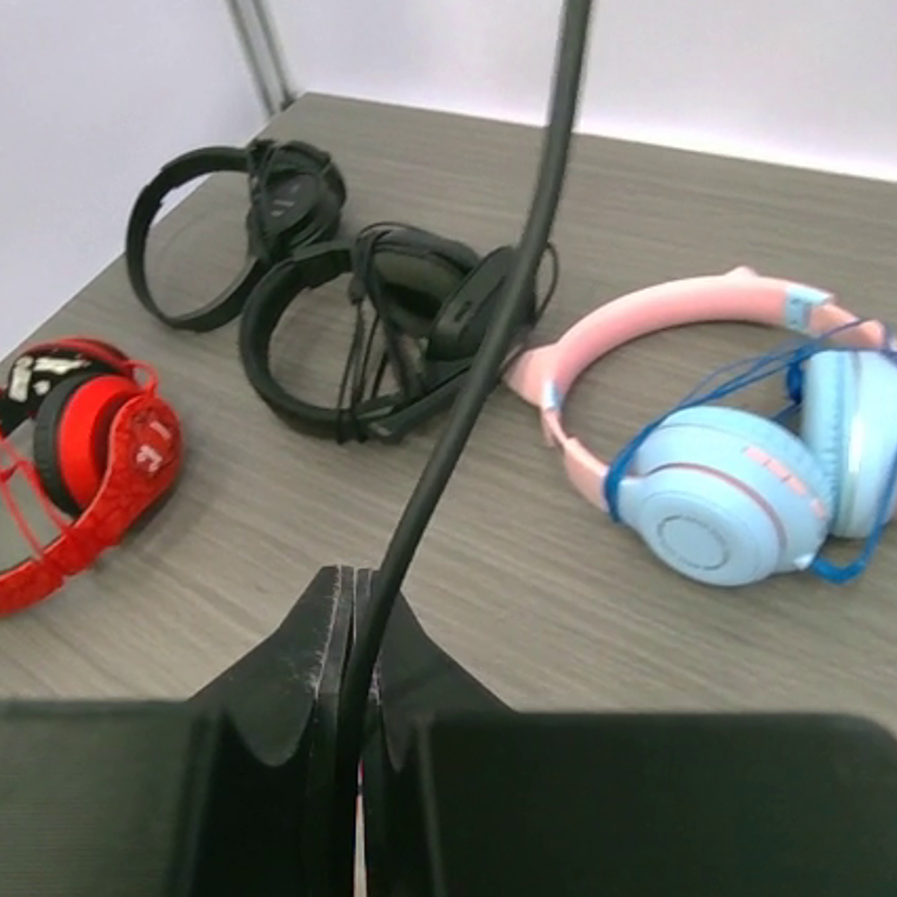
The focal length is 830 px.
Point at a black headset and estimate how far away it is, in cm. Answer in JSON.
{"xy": [295, 188], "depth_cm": 59.8}
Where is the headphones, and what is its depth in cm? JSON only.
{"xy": [735, 500], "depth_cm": 34.9}
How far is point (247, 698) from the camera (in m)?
0.088
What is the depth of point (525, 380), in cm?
49.1
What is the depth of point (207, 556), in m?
0.491
